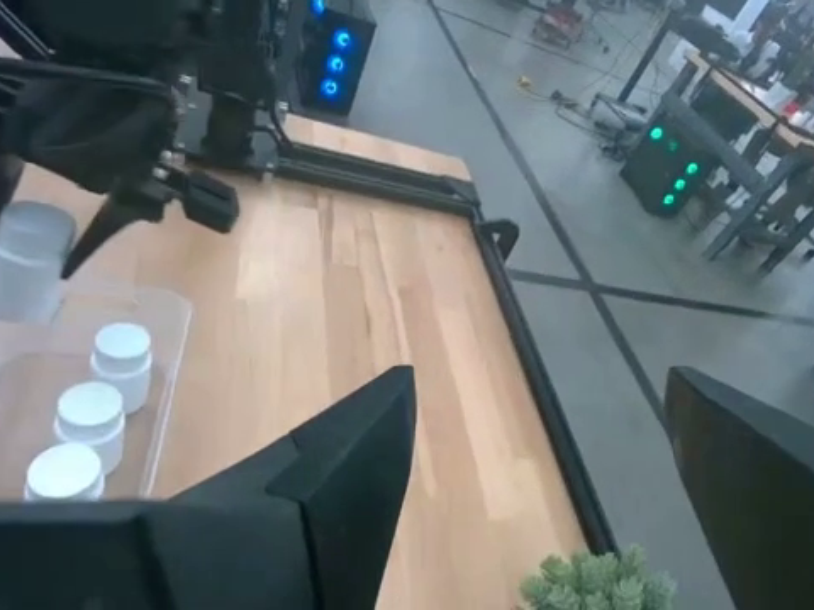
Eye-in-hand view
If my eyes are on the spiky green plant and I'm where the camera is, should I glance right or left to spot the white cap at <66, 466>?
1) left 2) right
1) left

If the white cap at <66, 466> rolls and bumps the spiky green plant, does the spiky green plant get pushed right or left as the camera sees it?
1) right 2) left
1) right

